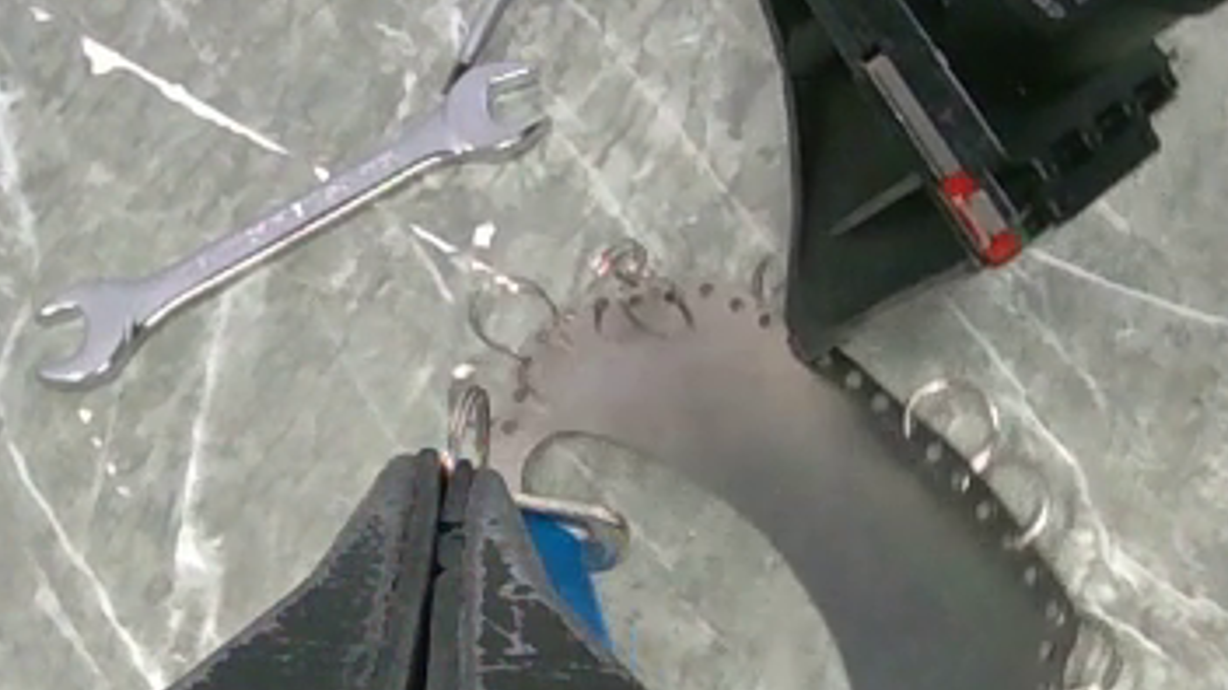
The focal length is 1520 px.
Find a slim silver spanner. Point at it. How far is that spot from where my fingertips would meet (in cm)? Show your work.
Where the fingertips would meet: at (452, 492), depth ≈ 14.9 cm
Slim silver spanner: at (460, 131), depth ≈ 45.5 cm
Ahead = object depth − fingertip depth = 45.5 − 14.9 = 30.6 cm
Right of the fingertips ≈ -1.0 cm
Down from the fingertips ≈ -7.2 cm
Distance = √(ahead² + right² + down²) = √(30.6² + (-1.0)² + (-7.2)²) = 31.5 cm
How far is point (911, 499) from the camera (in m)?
0.37
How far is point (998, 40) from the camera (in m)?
0.29
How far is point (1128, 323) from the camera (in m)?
0.38
